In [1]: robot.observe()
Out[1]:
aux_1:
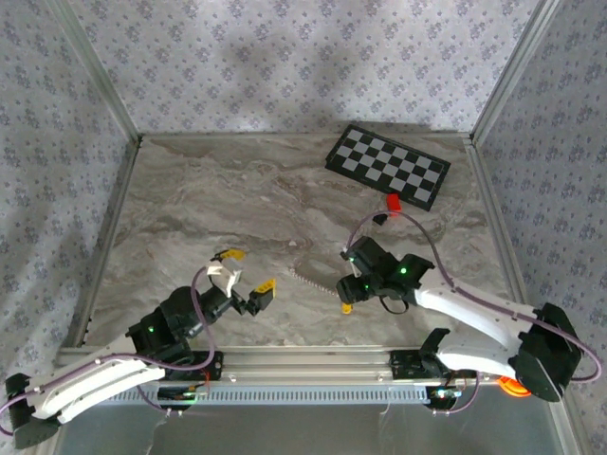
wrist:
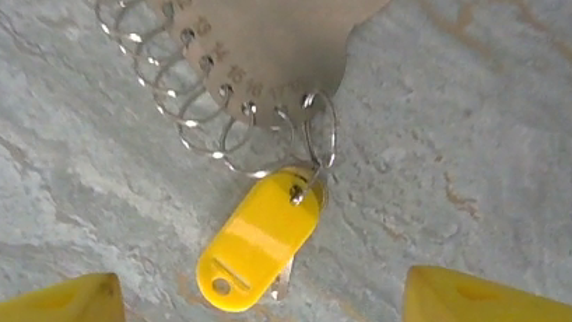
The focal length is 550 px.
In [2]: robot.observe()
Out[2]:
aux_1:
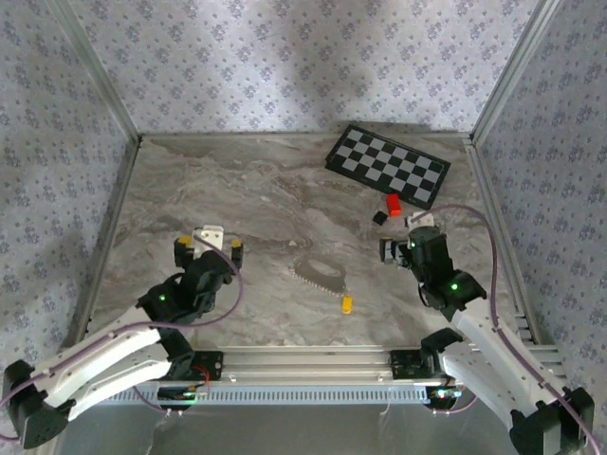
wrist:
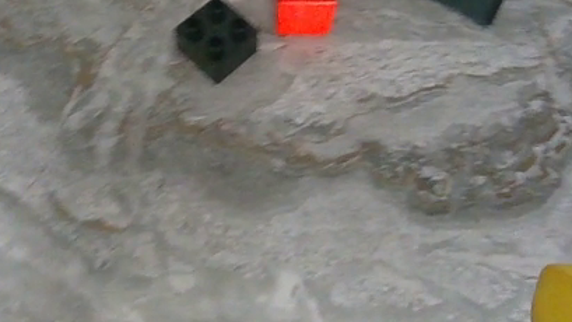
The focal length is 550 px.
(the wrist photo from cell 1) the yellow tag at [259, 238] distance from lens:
6.4 inches
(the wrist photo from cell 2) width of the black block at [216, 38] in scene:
1.4 inches
